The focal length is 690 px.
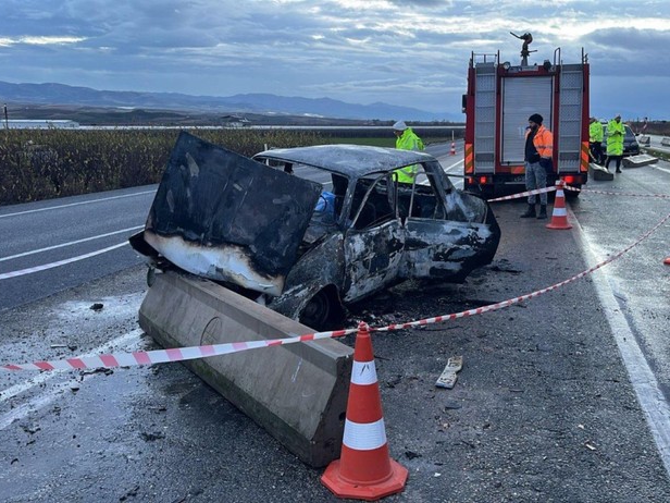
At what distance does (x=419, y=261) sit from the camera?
692 cm

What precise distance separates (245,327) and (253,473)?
1171mm

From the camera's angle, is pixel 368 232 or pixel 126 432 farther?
pixel 368 232

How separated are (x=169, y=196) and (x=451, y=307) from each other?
296cm

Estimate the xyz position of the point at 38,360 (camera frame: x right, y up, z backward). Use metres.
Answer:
(-2.26, -0.83, -5.37)

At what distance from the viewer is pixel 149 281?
641cm

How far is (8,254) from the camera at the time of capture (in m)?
9.80

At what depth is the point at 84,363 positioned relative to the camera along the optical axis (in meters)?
4.14

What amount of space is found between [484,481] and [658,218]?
1078cm

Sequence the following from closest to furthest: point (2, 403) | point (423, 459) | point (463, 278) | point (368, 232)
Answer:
point (423, 459), point (2, 403), point (368, 232), point (463, 278)

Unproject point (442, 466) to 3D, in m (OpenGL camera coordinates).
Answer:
(0.58, -1.16, -3.69)

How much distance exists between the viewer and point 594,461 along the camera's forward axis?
12.2 ft

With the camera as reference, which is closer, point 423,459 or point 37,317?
point 423,459

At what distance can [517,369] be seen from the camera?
5099 mm

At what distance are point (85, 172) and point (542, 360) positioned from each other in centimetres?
1735

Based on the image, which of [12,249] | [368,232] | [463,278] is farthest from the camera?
[12,249]

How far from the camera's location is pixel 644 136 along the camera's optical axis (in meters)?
58.0

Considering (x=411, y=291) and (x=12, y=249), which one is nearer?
(x=411, y=291)

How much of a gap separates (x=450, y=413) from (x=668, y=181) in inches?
736

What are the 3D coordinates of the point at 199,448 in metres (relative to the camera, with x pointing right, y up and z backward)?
(-0.77, -1.11, -3.95)

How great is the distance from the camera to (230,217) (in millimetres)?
5382

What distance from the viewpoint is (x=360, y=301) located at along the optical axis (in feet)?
20.8

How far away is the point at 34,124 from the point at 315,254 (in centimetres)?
4718
